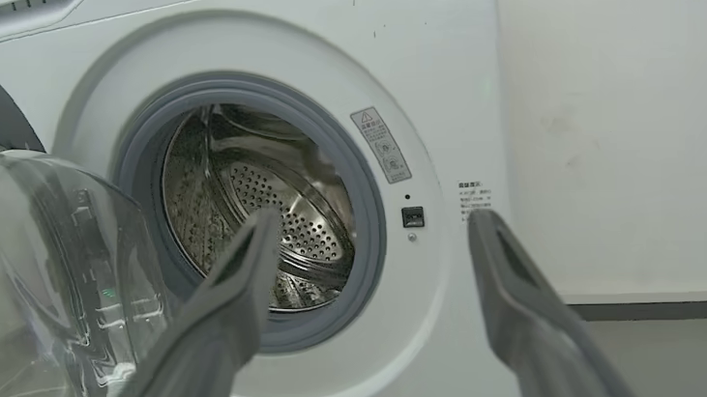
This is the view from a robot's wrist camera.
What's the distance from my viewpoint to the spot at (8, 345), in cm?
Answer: I'd estimate 30.4 centimetres.
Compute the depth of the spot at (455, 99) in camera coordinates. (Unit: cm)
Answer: I'd estimate 43.3 centimetres.
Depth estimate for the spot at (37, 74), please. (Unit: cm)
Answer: The camera is 53.9 centimetres from the spot at (37, 74).
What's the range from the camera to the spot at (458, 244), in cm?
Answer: I'd estimate 47.1 centimetres.
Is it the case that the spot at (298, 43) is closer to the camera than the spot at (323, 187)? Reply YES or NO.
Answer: YES.
